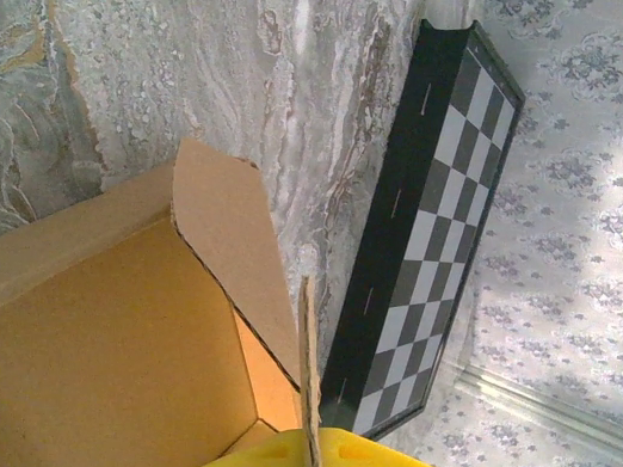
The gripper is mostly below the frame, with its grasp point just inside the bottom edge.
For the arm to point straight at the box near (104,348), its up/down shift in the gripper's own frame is 0.051 metres down.
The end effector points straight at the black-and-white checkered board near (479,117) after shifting 0.144 metres to the right and 0.026 metres up.
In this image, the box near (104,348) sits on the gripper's left.
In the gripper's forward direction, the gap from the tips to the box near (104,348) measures 0.114 metres.
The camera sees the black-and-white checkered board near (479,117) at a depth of 0.395 metres.
